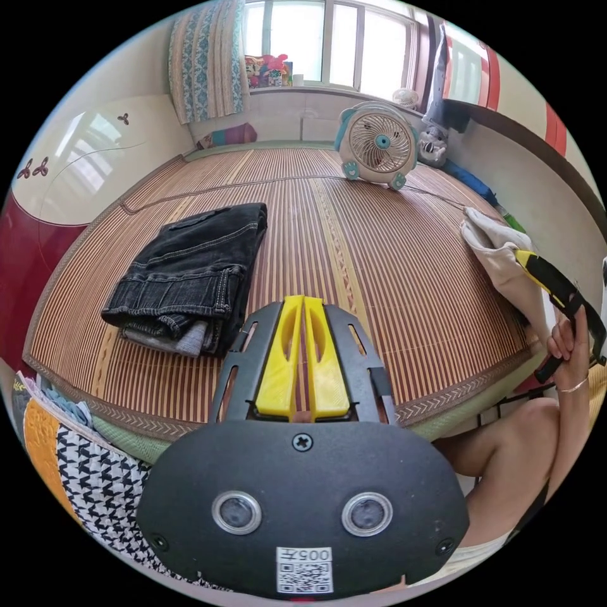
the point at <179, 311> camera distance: 25cm
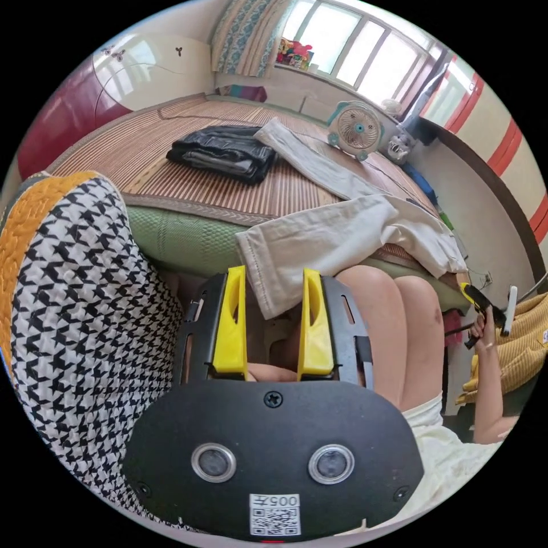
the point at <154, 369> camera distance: 29cm
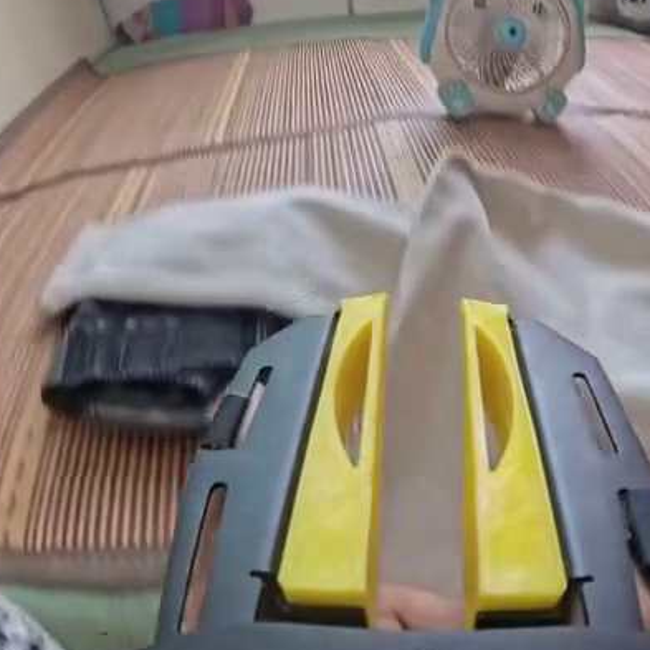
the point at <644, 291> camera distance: 42cm
